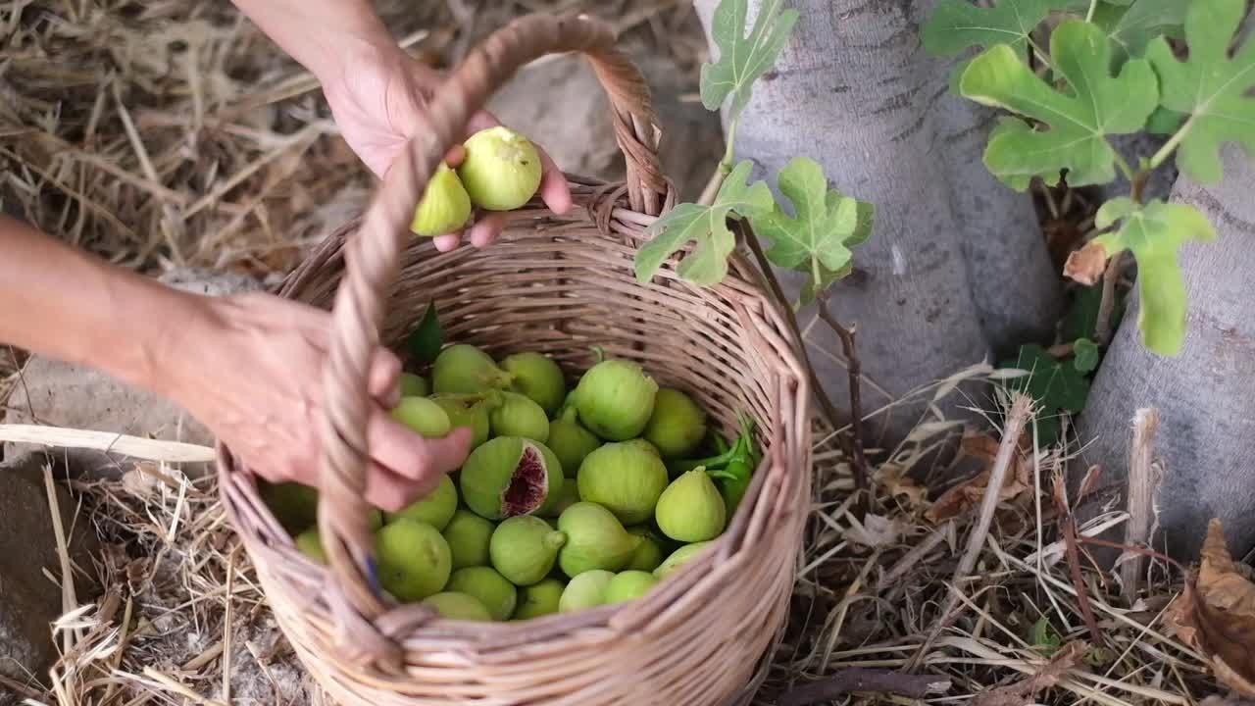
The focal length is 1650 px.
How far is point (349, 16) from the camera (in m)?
0.977
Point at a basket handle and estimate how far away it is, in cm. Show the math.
Pixel: (394, 235)
Endpoints: (329, 586), (570, 19)
Size in the image = sqrt((570 - 329)^2 + (586 - 19)^2) = 616 px
Real size ≈ 27.1 cm
Distance = focal length * real size / size in the image = 1650 * 27.1 / 616 = 72.6 cm
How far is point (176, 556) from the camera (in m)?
1.082
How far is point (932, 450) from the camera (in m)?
1.106
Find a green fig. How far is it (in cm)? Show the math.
Pixel: (511, 478)
Endpoints: (462, 483), (561, 473)
Size in the image = sqrt((561 - 462)^2 + (483 - 473)^2) = 100 px
Real size ≈ 5.7 cm
Distance = focal length * real size / size in the image = 1650 * 5.7 / 100 = 94.0 cm
